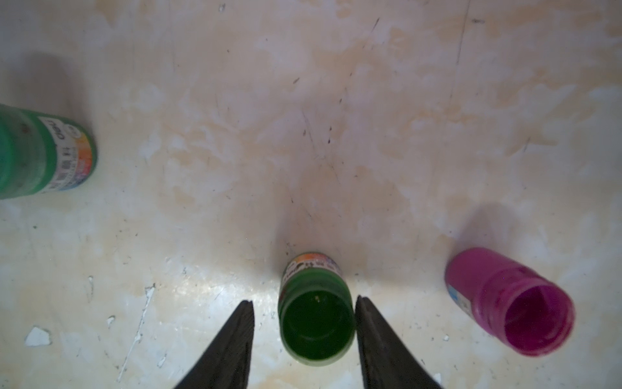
[request] How far from the camera would you say the open magenta jar seen at (x=507, y=303) is?
A: 57.4cm B: 8.7cm C: 16.3cm D: 30.5cm
[reply] B
[request] How far from the camera would you say pixel (x=536, y=371) is?
A: 12.8cm B: 5.0cm C: 20.5cm D: 8.0cm
[reply] A
[request] How far from the camera would you say pixel (x=445, y=344) is?
A: 12.4cm B: 8.3cm
[reply] A
[request] How far from the camera would you say the open green paint jar seen at (x=316, y=316) is?
A: 5.9cm B: 9.1cm
[reply] B
[request] How far from the camera would you say pixel (x=176, y=16) is?
A: 10.2cm B: 30.8cm C: 17.7cm D: 53.6cm
[reply] A
[request] How far from the camera would you say pixel (x=83, y=364) is?
A: 4.8cm B: 12.0cm C: 7.5cm D: 19.0cm
[reply] B
